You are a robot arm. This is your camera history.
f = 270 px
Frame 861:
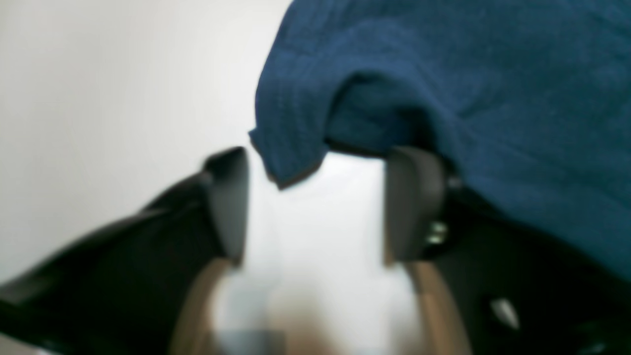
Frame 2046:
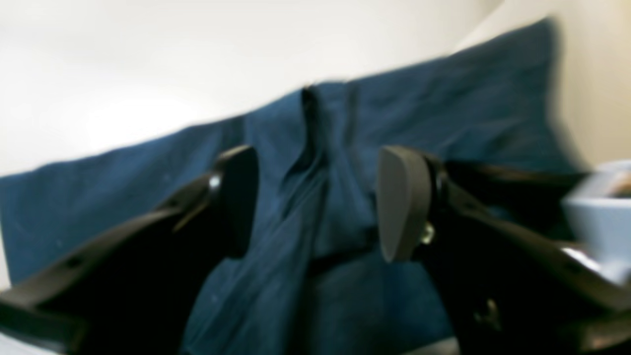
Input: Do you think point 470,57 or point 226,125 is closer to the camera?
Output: point 226,125
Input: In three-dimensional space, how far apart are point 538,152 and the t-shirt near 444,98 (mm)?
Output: 98
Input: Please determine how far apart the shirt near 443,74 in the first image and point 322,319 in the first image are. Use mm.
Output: 111
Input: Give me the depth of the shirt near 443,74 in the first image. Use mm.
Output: 110
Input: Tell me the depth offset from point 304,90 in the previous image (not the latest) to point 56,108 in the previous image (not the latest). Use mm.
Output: 25
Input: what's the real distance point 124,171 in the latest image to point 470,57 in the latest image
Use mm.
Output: 290
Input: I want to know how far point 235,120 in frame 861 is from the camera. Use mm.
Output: 120
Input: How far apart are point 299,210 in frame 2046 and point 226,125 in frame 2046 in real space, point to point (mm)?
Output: 83
